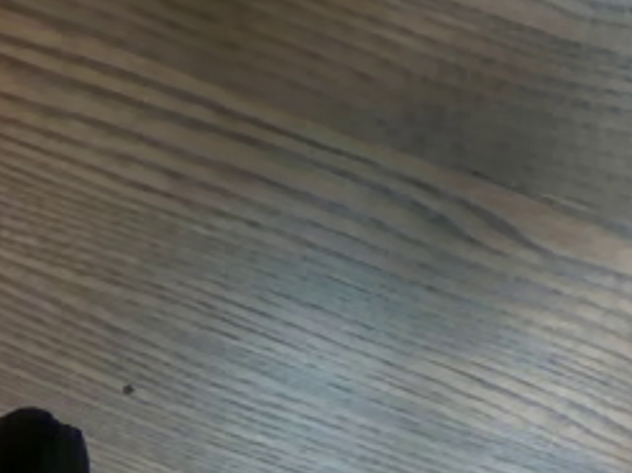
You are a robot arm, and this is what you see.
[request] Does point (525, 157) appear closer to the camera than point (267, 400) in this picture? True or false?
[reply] True.
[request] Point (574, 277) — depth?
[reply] 21.4 cm.
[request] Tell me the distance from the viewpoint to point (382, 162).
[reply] 21.4 cm.
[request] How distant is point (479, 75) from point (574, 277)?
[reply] 6.0 cm.
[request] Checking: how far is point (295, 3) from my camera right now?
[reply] 20.4 cm.
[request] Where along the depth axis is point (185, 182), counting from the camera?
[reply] 22.9 cm.
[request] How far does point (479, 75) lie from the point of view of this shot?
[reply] 20.0 cm.
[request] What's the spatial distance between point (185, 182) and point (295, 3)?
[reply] 5.7 cm.
